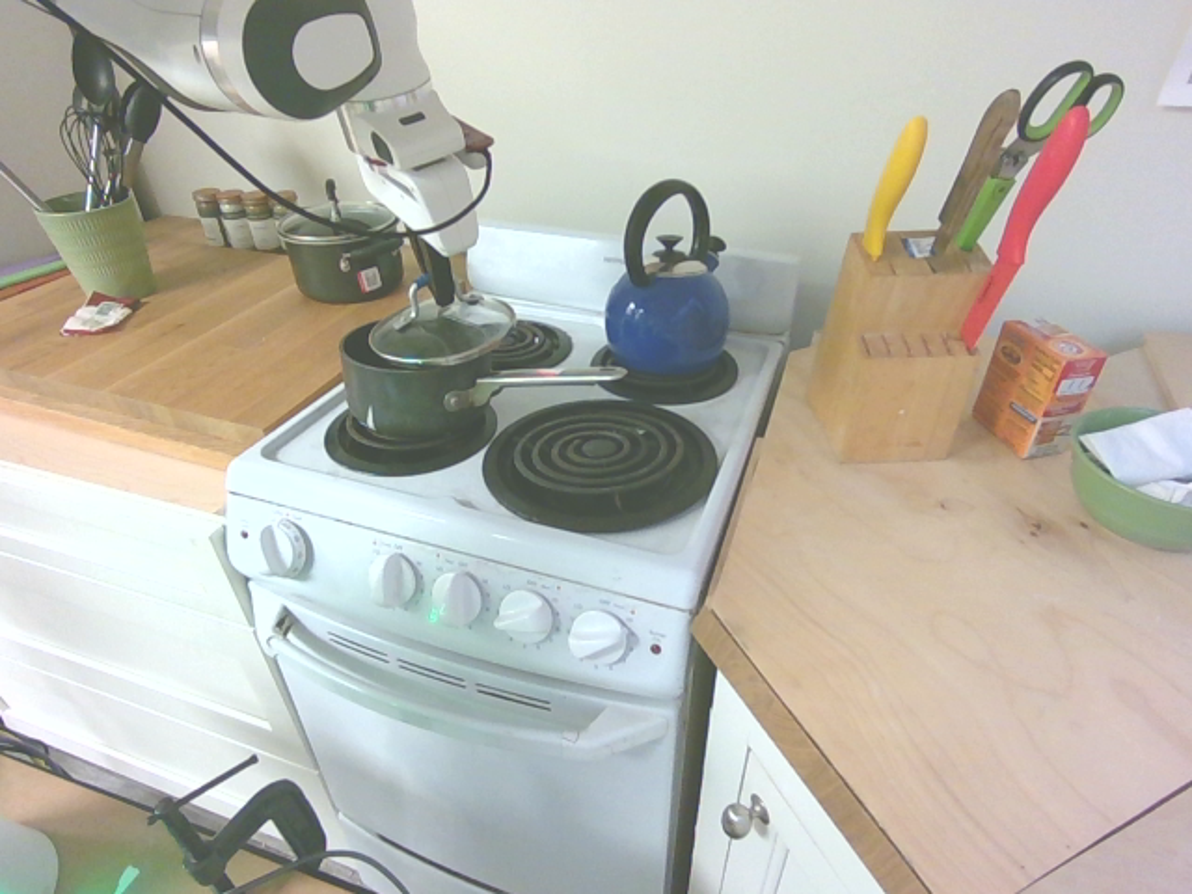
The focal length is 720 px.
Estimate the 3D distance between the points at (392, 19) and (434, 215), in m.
0.14
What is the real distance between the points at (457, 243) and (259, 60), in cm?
19.2
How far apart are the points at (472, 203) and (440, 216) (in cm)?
3.0
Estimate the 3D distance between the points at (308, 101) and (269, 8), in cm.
5.9
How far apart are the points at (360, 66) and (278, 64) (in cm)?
6.2
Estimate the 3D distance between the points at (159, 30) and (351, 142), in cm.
14.9
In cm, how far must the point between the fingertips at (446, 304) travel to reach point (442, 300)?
1.5
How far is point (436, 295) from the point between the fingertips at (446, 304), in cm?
2.4
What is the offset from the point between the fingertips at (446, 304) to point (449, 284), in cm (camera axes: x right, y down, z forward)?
0.9, -1.6, -2.3
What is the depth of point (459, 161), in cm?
59.8
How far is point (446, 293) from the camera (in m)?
0.74
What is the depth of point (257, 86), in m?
0.49
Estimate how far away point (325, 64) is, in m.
0.51
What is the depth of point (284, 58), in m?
0.49
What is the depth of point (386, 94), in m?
0.58
